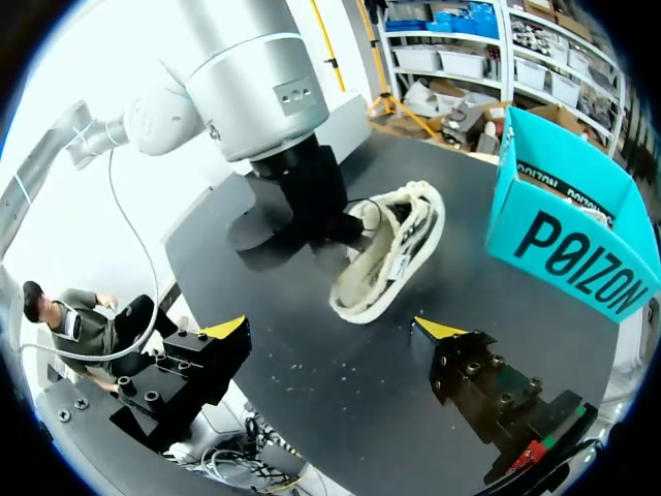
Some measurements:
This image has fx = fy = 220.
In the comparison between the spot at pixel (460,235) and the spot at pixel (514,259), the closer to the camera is the spot at pixel (514,259).
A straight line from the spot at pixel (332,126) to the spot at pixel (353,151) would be 4.5 inches long.
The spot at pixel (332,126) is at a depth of 18.0 inches.
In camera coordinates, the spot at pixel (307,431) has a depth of 8.6 inches.
